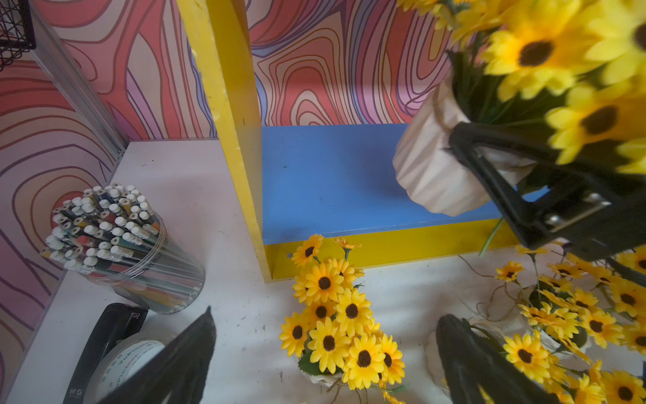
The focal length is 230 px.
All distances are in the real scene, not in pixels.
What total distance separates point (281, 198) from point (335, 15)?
0.377 metres

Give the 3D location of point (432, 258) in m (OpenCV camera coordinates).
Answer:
(0.207, 0.108, 0.433)

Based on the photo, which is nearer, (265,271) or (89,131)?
(265,271)

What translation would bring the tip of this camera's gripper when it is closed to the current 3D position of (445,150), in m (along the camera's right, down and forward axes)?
(0.078, -0.079, 0.050)

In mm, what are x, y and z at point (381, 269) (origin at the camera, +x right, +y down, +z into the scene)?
(104, 121, 414)

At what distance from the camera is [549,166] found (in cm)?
10.7

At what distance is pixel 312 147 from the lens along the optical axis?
1.195ft

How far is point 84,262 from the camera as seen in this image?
196 millimetres

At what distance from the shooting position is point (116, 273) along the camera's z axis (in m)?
0.224

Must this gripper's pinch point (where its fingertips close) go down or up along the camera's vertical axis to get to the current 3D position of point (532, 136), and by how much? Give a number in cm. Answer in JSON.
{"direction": "up", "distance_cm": 7.8}

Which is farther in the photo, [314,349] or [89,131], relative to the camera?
[89,131]

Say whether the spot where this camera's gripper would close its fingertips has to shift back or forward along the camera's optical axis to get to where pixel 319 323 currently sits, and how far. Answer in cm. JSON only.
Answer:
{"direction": "forward", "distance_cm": 10.7}

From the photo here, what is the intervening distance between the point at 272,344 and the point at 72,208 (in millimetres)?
279

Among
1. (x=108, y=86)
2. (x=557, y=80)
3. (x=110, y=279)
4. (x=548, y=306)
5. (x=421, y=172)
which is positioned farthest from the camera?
(x=108, y=86)

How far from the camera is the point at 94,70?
43.3 cm

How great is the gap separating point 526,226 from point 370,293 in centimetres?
29.9

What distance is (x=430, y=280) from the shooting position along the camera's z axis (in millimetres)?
411

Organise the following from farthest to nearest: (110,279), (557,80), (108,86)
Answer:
1. (108,86)
2. (110,279)
3. (557,80)

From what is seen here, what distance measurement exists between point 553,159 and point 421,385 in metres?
0.348

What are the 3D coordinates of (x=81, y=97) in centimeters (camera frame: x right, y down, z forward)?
(-47.1, -18.3, 43.7)

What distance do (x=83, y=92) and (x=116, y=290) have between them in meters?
0.417

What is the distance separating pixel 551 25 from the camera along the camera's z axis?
0.085 metres

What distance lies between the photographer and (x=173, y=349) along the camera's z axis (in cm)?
7.2

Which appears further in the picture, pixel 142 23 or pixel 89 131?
pixel 89 131

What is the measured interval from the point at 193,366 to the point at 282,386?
0.290 meters

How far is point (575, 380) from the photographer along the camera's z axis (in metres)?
0.204

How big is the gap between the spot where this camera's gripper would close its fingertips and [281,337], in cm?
16.5
